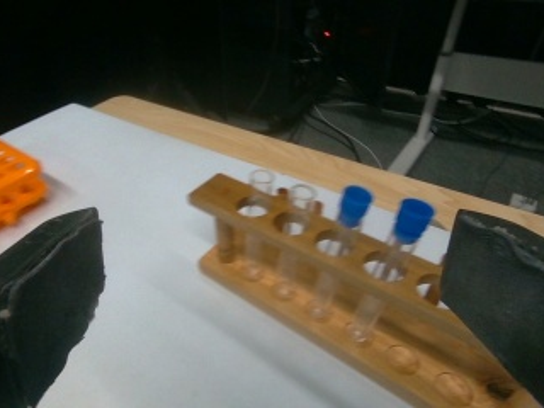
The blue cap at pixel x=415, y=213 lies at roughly 0.18 m from the camera.
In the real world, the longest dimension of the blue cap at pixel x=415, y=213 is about 0.02 m.
